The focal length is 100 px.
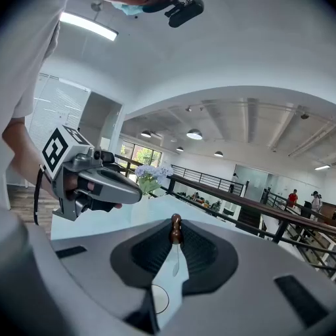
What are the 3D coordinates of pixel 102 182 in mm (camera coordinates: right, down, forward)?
(-103, 23, 140)

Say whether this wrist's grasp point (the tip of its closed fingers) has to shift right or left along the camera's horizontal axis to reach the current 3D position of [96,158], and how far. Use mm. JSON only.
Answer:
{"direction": "left", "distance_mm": 151}

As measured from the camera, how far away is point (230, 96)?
960mm

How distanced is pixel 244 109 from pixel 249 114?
1.196 feet

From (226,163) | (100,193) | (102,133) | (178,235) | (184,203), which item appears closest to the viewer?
(178,235)

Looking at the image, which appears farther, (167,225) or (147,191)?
(147,191)

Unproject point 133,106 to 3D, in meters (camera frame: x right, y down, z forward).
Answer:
(-0.901, -1.560, 2.251)

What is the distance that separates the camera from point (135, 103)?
2.219 m

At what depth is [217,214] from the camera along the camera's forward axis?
0.850 m

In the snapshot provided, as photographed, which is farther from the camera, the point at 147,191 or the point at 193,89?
the point at 193,89

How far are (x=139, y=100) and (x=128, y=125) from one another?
2555 millimetres

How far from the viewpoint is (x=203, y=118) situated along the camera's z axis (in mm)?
3523

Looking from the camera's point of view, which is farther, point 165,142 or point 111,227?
point 165,142

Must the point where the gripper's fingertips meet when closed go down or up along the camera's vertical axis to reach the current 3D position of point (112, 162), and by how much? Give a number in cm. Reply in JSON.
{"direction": "up", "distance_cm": 12.2}

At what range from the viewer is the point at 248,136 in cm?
365.0

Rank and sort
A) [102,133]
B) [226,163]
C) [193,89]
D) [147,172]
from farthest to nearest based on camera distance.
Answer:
[226,163], [102,133], [193,89], [147,172]

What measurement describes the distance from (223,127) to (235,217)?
3750 mm

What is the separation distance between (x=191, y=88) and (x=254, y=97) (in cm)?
85.2

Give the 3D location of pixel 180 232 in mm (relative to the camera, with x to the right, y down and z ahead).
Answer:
(12, 71, 98)

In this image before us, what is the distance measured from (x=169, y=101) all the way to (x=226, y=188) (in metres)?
5.405

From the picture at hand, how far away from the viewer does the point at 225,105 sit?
2622 mm

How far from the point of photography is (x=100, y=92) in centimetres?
173.2

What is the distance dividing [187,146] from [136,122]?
3040 millimetres

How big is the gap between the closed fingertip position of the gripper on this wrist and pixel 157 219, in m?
0.581

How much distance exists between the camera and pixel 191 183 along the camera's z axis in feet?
3.498

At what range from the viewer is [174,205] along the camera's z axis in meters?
0.870

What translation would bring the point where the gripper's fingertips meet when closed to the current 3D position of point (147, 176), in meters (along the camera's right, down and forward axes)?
(-0.082, -0.020, 0.285)
